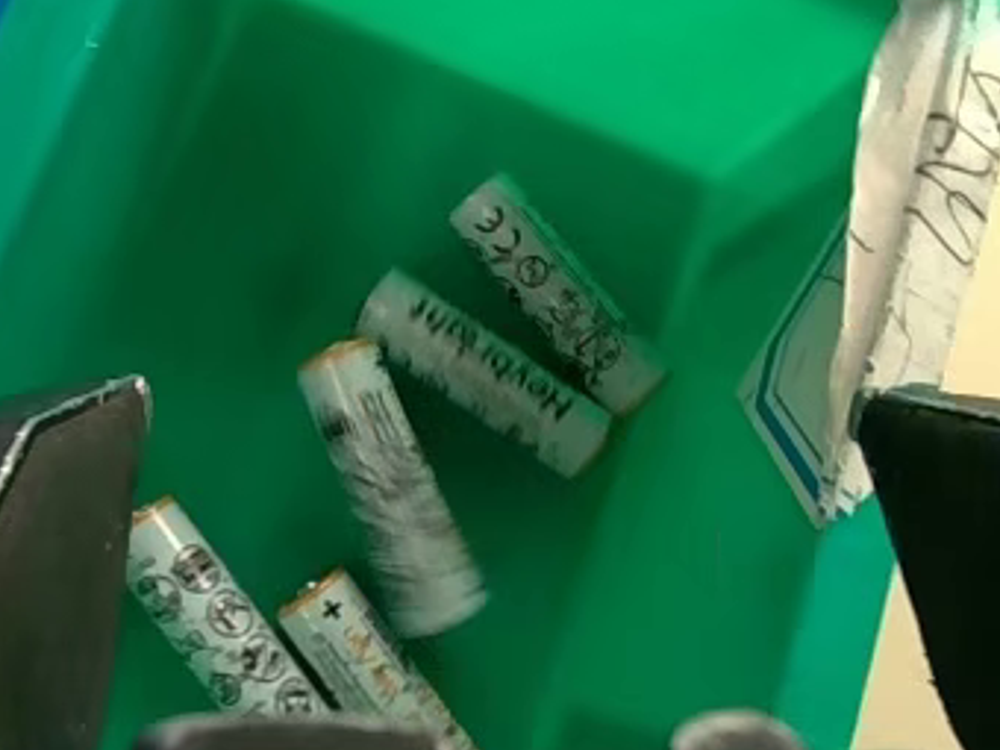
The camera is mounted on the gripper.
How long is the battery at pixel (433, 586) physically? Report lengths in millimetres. 50 millimetres.
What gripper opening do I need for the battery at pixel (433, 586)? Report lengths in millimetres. 14 millimetres.
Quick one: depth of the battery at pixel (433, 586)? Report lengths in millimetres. 187 millimetres.
